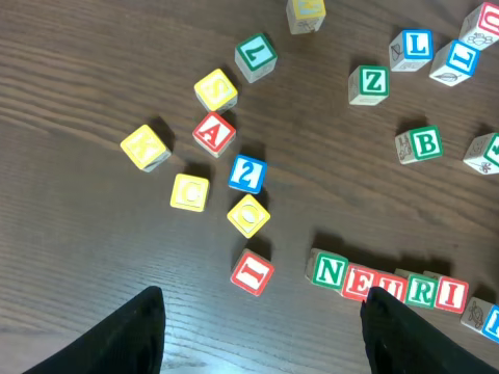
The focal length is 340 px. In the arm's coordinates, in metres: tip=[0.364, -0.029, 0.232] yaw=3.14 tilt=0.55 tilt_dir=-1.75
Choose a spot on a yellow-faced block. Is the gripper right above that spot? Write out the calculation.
Yellow-faced block: at (248, 216)
Where the gripper would land: (232, 242)
Error right in the picture ≈ 0.014 m
Error up in the picture ≈ 0.025 m
Picture right, in the arm's axes = (cos(yaw), sin(yaw)) = (cos(3.14), sin(3.14)) = (-1.000, 0.002)
Picture up, in the arm's axes = (-sin(yaw), cos(yaw)) = (-0.002, -1.000)
Move = error right × picture right + error up × picture up = 0.014 × (-1.000, 0.002) + 0.025 × (-0.002, -1.000) = (-0.014, -0.025) m
New position = tip + move = (0.364, -0.029) + (-0.014, -0.025) = (0.350, -0.054) m
Distance to move = √((-0.014)² + (-0.025)²) = 0.029 m
Lined up (within 0.02 m)? 0.029 ≥ 0.02, so no
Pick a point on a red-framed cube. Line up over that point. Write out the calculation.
Red-framed cube: at (253, 271)
Where the gripper would land: (232, 242)
Error right in the picture ≈ 0.018 m
Error up in the picture ≈ -0.024 m
Picture right, in the arm's axes = (cos(yaw), sin(yaw)) = (cos(3.14), sin(3.14)) = (-1.000, 0.002)
Picture up, in the arm's axes = (-sin(yaw), cos(yaw)) = (-0.002, -1.000)
Move = error right × picture right + error up × picture up = 0.018 × (-1.000, 0.002) + (-0.024) × (-0.002, -1.000) = (-0.018, 0.024) m
New position = tip + move = (0.364, -0.029) + (-0.018, 0.024) = (0.346, -0.005) m
Distance to move = √((-0.018)² + 0.024²) = 0.030 m
Already lined up (within 0.02 m)? 0.030 ≥ 0.02, so no
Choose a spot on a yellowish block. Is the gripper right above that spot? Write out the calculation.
Yellowish block: at (215, 91)
Where the gripper would land: (232, 242)
Error right in the picture ≈ -0.019 m
Error up in the picture ≈ 0.139 m
Picture right, in the arm's axes = (cos(yaw), sin(yaw)) = (cos(3.14), sin(3.14)) = (-1.000, 0.002)
Picture up, in the arm's axes = (-sin(yaw), cos(yaw)) = (-0.002, -1.000)
Move = error right × picture right + error up × picture up = -0.019 × (-1.000, 0.002) + 0.139 × (-0.002, -1.000) = (0.019, -0.139) m
New position = tip + move = (0.364, -0.029) + (0.019, -0.139) = (0.383, -0.168) m
Distance to move = √(0.019² + (-0.139)²) = 0.140 m
Lined up (within 0.02 m)? 0.140 ≥ 0.02, so no
